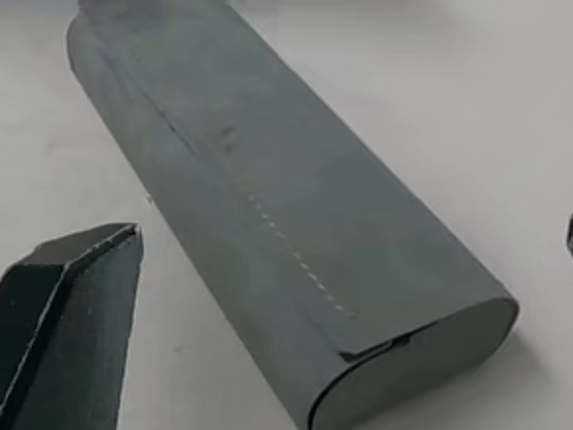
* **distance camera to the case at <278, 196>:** 182mm
